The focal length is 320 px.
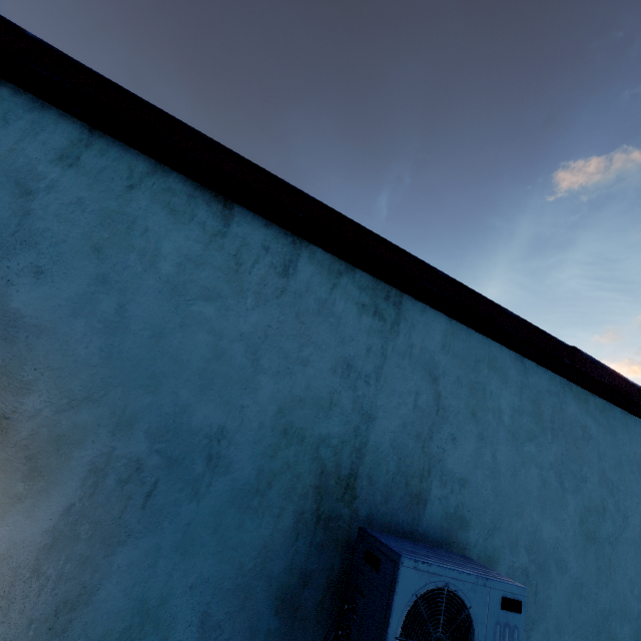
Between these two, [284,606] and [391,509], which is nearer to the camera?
[284,606]

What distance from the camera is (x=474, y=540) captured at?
2.03 metres

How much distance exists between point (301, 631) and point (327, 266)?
75.8 inches

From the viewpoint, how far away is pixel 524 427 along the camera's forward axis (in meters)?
2.42

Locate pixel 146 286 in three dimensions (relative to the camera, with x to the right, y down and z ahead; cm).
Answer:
(-89, -17, 163)

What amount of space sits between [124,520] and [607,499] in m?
3.43

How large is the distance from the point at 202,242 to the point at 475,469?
2254mm

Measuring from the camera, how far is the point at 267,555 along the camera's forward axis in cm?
156

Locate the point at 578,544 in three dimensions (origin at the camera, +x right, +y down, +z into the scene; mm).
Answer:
(1894, 1644, 2354)

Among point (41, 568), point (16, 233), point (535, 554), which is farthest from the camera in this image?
point (535, 554)

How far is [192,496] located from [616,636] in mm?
3167

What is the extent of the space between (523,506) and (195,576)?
84.1 inches

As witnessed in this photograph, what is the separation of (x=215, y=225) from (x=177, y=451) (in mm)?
1215

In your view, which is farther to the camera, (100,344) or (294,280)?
(294,280)

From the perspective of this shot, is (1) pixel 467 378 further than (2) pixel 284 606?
Yes

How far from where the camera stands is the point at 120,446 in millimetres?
1440

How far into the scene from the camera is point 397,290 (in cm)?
225

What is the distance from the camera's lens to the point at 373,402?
6.49ft

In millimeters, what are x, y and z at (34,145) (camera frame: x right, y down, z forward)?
(-1416, -865, 1587)

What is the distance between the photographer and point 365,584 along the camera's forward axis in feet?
4.95

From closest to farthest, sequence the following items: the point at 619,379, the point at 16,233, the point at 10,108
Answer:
the point at 16,233 → the point at 10,108 → the point at 619,379

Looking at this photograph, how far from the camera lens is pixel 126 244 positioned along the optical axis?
64.7 inches

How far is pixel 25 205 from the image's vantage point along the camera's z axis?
151cm
